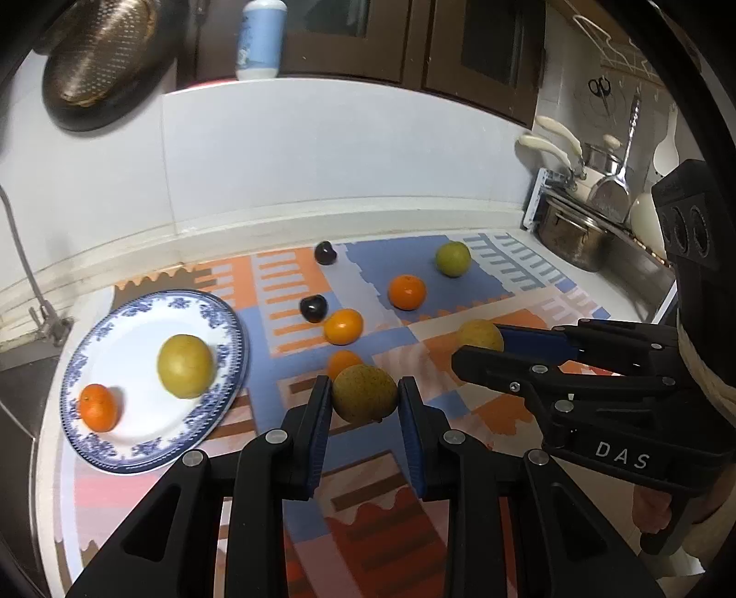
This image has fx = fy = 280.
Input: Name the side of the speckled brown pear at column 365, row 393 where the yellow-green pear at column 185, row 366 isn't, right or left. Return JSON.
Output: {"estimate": "right"}
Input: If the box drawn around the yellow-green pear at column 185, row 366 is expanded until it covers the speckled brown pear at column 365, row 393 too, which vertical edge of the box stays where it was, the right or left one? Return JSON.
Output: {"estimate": "left"}
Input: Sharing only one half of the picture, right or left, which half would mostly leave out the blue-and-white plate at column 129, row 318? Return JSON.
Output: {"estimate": "right"}
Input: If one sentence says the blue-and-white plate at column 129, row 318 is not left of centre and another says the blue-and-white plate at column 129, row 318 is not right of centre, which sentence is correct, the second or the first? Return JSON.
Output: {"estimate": "the second"}
